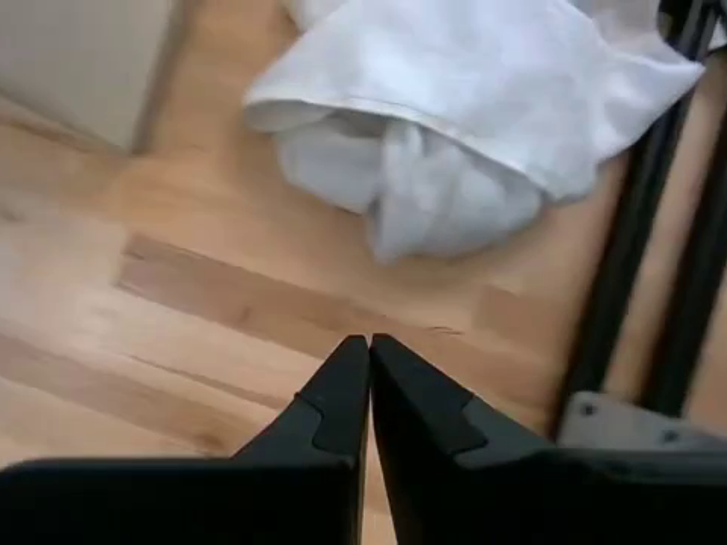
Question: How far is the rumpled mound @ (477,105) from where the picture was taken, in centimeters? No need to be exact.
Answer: 28

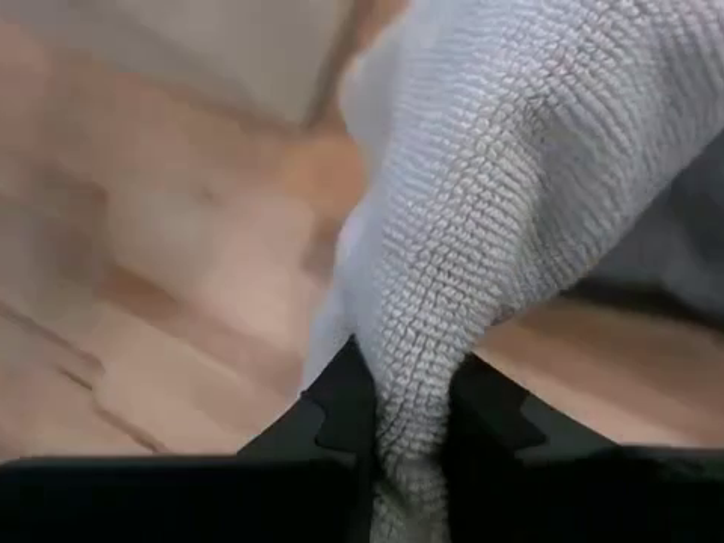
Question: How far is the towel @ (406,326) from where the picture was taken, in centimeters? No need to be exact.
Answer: 8

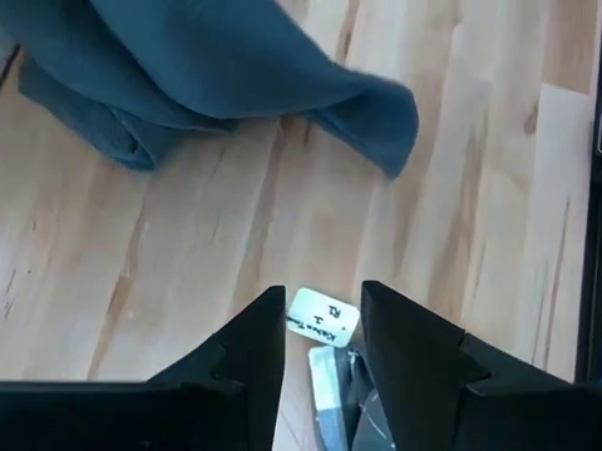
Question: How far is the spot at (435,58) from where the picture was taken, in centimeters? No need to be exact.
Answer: 36

